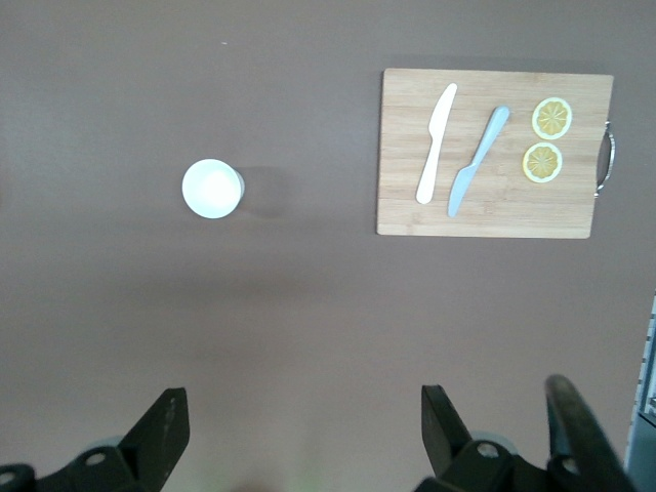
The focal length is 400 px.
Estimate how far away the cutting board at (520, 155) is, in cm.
60.0
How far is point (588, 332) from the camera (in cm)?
64.8
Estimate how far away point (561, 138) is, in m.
0.578
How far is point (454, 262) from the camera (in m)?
0.622
